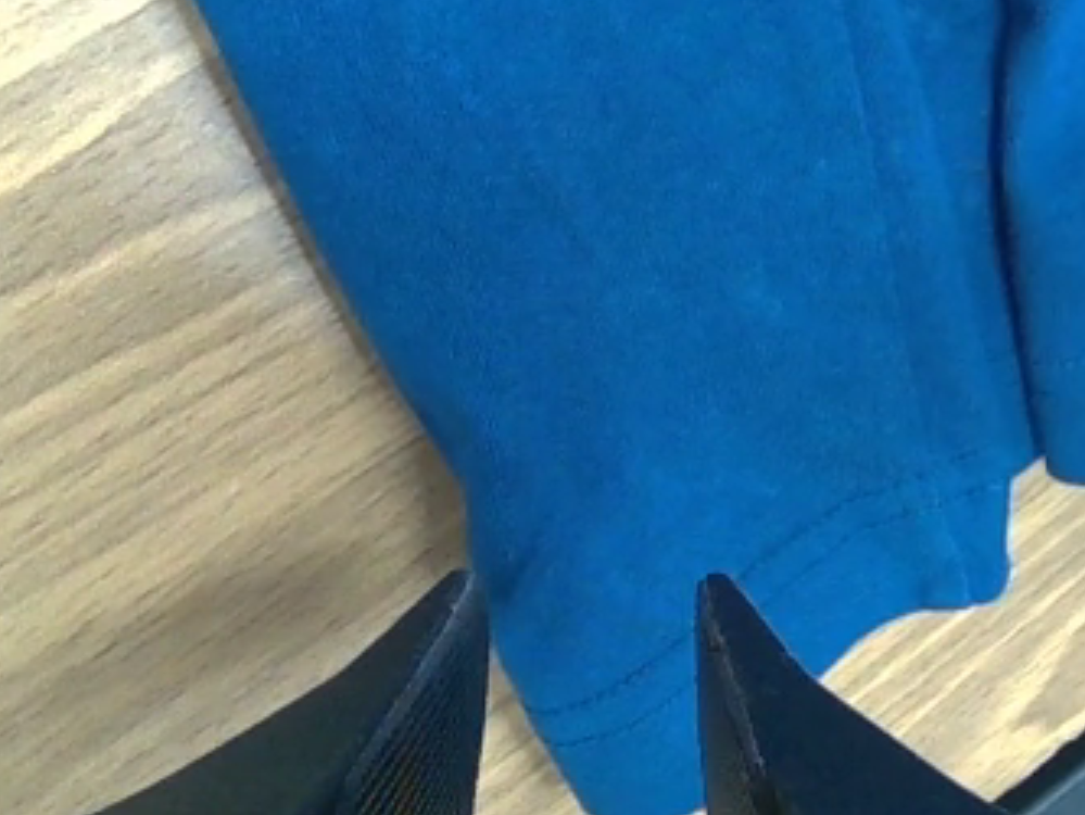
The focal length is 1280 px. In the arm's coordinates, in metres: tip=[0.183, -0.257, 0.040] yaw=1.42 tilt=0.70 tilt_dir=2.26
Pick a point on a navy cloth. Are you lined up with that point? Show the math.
Navy cloth: at (799, 63)
Going straight down, the gripper lands at: (514, 537)
Offset right in the picture ≈ 0.043 m
Offset up in the picture ≈ 0.057 m
Picture right, in the arm's axes = (cos(yaw), sin(yaw)) = (cos(1.42), sin(1.42)) = (0.150, 0.989)
Picture up, in the arm's axes = (-sin(yaw), cos(yaw)) = (-0.989, 0.150)
Move = offset right × picture right + offset up × picture up = 0.043 × (0.150, 0.989) + 0.057 × (-0.989, 0.150) = (-0.050, 0.051) m
New position = tip + move = (0.183, -0.257) + (-0.050, 0.051) = (0.133, -0.206) m
Distance to move = √((-0.050)² + 0.051²) = 0.071 m
Lined up (within 0.02 m)? 0.071 ≥ 0.02, so no
